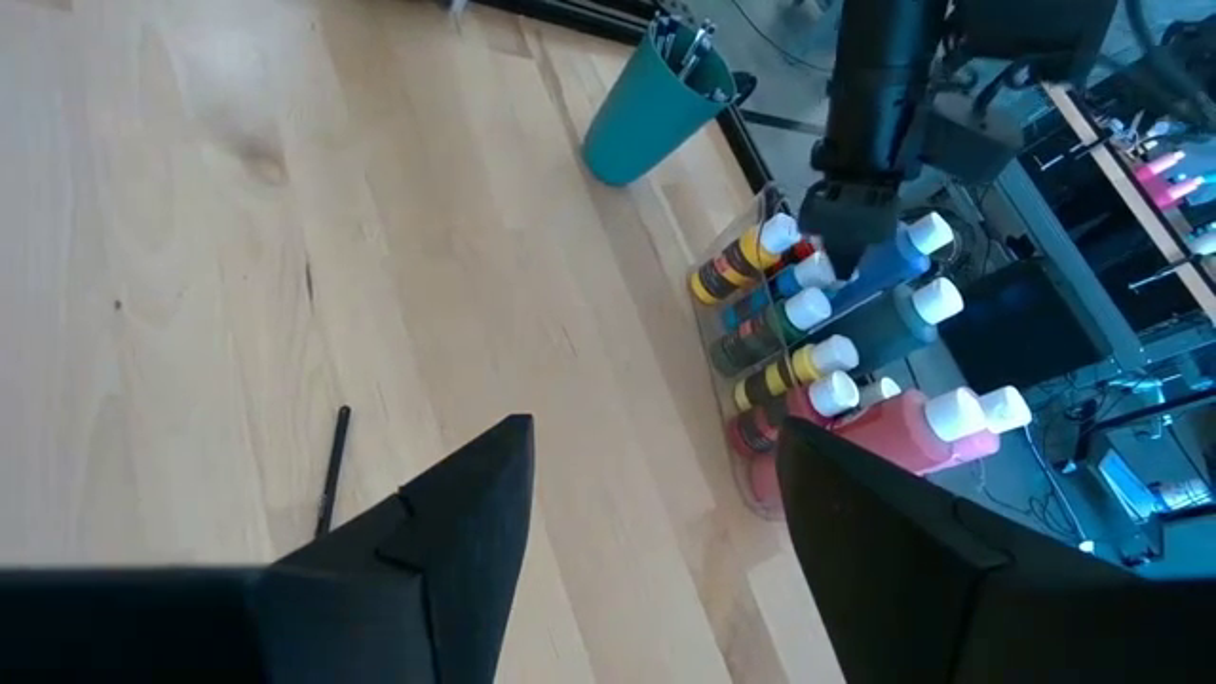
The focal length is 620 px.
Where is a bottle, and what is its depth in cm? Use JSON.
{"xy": [779, 325], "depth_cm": 45.7}
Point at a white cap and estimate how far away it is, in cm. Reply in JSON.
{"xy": [956, 420], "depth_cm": 36.9}
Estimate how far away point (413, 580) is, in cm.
5.6
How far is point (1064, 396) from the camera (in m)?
2.885
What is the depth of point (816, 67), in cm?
345.2
